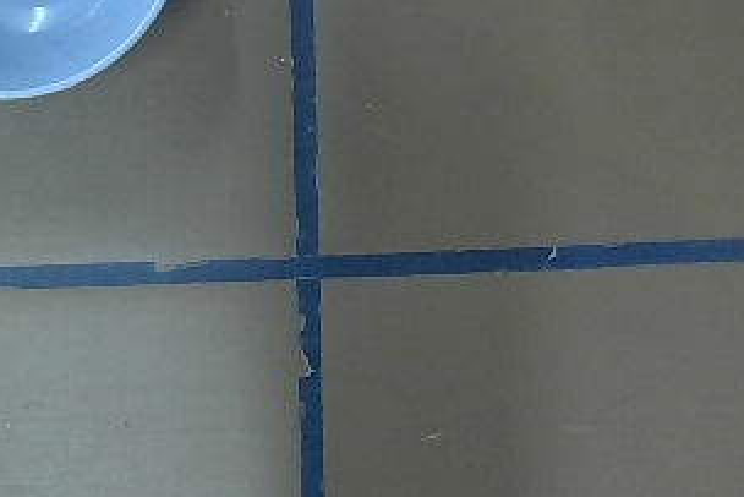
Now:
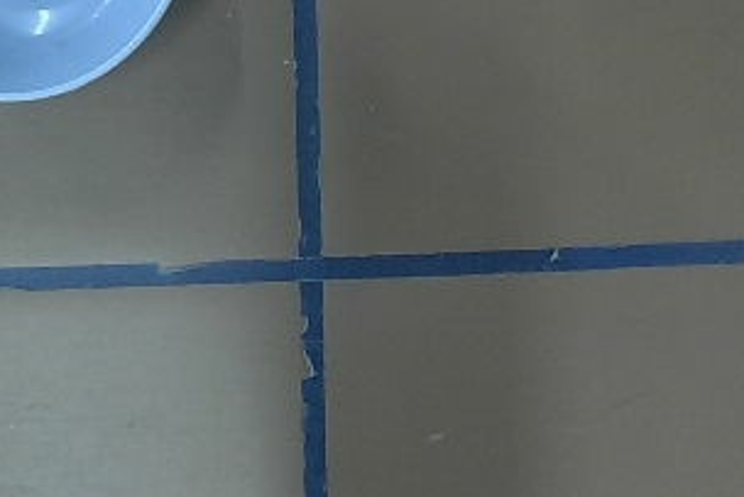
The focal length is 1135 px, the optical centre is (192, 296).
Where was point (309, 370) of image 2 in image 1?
[306, 369]
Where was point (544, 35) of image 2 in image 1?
[542, 32]
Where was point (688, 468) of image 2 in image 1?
[687, 467]
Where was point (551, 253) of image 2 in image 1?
[549, 251]
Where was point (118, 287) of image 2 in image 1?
[115, 286]
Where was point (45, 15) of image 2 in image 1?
[41, 13]
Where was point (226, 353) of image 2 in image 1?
[223, 352]
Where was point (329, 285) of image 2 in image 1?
[325, 283]
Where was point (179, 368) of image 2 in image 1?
[176, 367]
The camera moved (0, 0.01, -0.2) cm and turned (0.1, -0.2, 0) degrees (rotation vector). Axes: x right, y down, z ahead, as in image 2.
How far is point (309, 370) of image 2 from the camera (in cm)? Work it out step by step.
Same point in image 1: (306, 369)
Lens distortion: small
With the camera's turn undone = (306, 369) rotated by (-0.1, 0.2, 0) degrees = (310, 371)
Shift in x = 310 - 309 = 1 px, too small to triangulate
Depth ≈ 48.2 cm
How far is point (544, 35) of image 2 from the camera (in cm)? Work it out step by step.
Same point in image 1: (542, 32)
Lens distortion: small
With the camera's turn undone = (542, 32) rotated by (-0.1, 0.2, 0) degrees = (546, 34)
Shift in x = 546 - 544 = 2 px, too small to triangulate
Depth ≈ 46.3 cm
